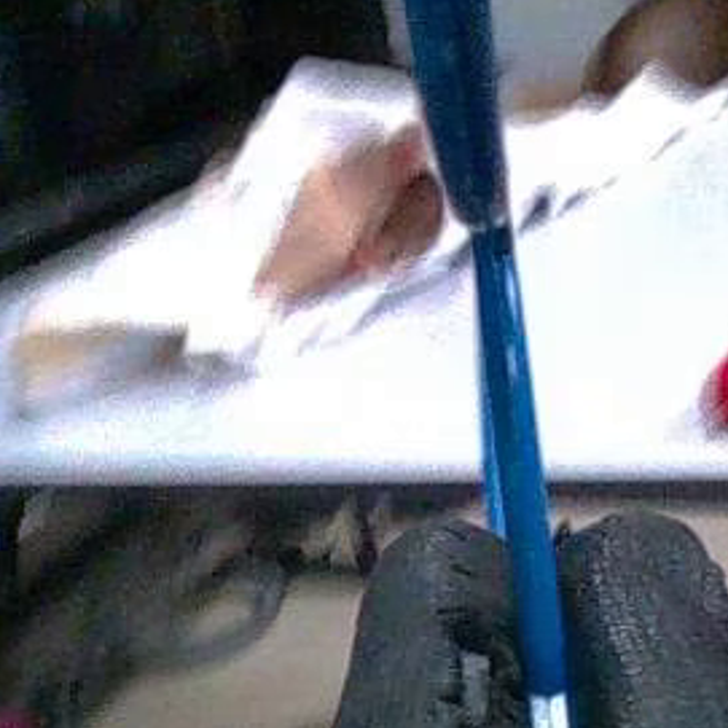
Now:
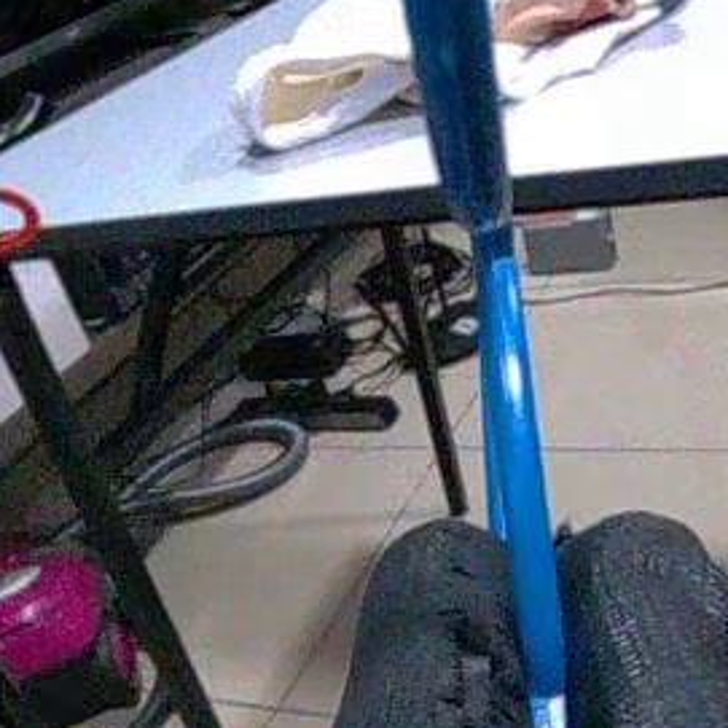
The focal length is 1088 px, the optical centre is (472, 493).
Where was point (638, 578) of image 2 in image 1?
on the gripper
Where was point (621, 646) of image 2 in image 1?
on the gripper
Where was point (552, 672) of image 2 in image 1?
on the gripper
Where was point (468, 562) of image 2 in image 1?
on the gripper
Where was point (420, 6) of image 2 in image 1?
on the gripper
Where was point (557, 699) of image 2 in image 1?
on the gripper
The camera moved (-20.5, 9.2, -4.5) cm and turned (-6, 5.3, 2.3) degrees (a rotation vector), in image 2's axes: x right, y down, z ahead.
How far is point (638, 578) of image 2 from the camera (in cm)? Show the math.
Match in image 1: it moves with the camera, so can't triangulate
Depth ≈ 8.2 cm
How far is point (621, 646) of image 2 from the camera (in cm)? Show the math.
Match in image 1: it moves with the camera, so can't triangulate
Depth ≈ 7.5 cm
